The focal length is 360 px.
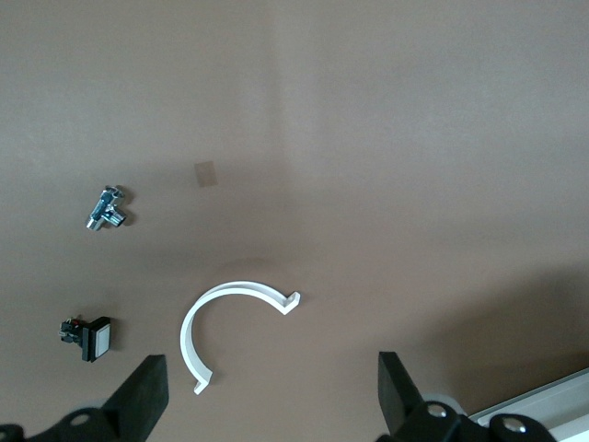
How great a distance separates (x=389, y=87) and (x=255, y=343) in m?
0.367

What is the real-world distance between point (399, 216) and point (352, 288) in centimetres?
11.1

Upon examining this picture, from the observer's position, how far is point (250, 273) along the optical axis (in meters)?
0.461

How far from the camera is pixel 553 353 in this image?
0.480m

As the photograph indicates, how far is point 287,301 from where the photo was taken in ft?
1.503

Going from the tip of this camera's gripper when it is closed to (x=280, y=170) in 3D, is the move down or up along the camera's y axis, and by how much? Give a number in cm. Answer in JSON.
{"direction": "up", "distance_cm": 12.7}

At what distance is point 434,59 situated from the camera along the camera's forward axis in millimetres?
398

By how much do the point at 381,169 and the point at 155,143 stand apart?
0.272 metres

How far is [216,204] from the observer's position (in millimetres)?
441

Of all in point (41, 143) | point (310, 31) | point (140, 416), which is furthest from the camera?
point (41, 143)

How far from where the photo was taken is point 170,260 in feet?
1.507

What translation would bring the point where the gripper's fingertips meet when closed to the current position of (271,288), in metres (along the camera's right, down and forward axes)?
(-0.023, 0.021, 0.301)

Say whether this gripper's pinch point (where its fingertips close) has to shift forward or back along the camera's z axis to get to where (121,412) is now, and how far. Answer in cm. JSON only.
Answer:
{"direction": "back", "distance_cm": 5.1}

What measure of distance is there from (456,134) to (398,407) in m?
0.374

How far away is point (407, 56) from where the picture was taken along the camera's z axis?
0.398 metres

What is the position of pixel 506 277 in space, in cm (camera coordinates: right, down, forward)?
(27.0, 6.8, 45.6)

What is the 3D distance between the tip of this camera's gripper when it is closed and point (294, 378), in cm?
36.5

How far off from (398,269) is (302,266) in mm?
123

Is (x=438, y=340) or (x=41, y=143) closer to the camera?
(x=41, y=143)

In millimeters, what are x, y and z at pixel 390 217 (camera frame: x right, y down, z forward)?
(115, -9, 441)

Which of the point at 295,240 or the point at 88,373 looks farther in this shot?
the point at 88,373

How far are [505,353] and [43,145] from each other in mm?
652

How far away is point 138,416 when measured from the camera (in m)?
0.123

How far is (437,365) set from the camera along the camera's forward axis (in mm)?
487

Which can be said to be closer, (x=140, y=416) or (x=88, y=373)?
(x=140, y=416)

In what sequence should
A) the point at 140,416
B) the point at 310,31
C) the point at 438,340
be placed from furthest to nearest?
the point at 438,340 → the point at 310,31 → the point at 140,416

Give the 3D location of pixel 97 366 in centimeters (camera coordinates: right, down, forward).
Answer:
(-28.3, 19.9, 49.9)
